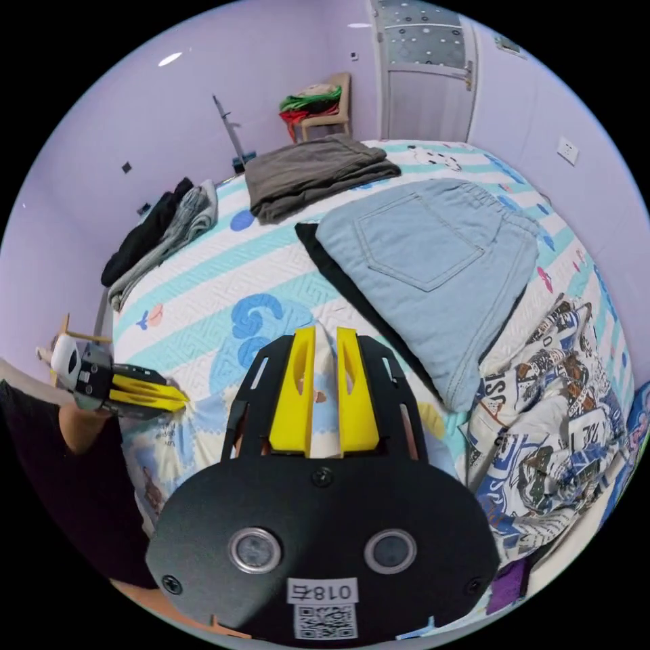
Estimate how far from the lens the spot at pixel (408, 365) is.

around 22.3 cm

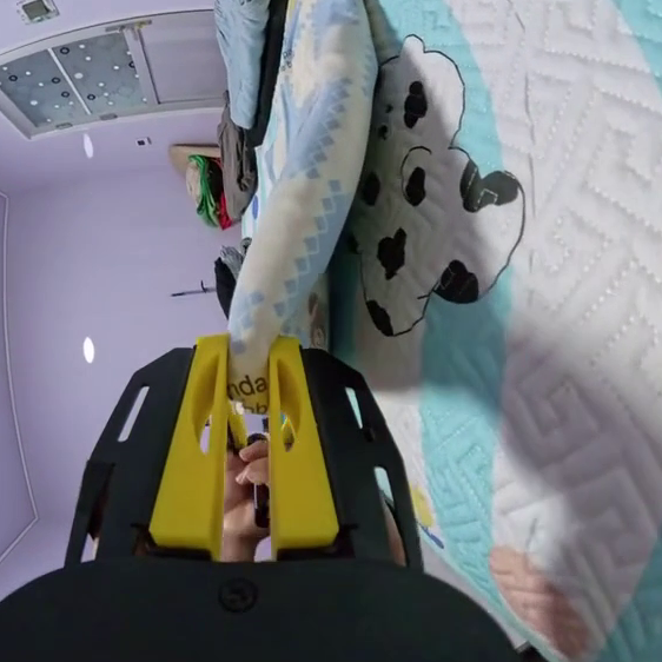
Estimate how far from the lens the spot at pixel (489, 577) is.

around 11.9 cm

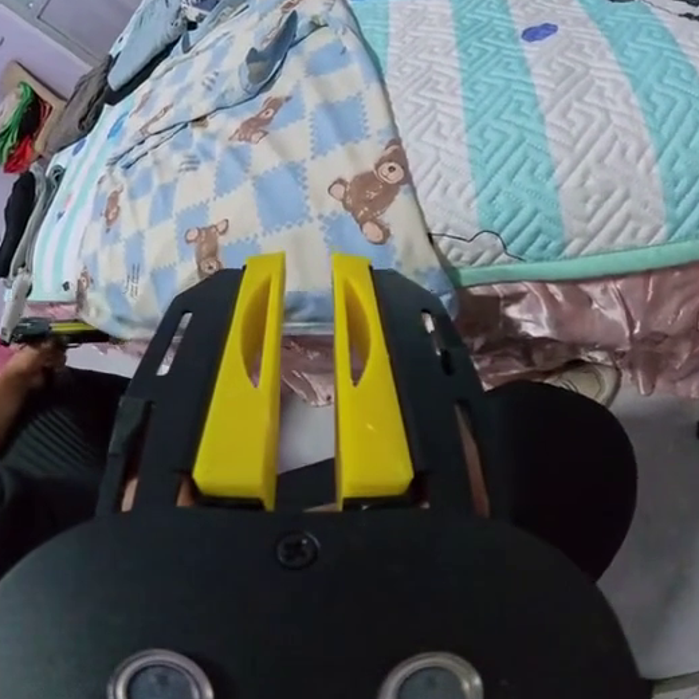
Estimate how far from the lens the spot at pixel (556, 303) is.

around 29.2 cm

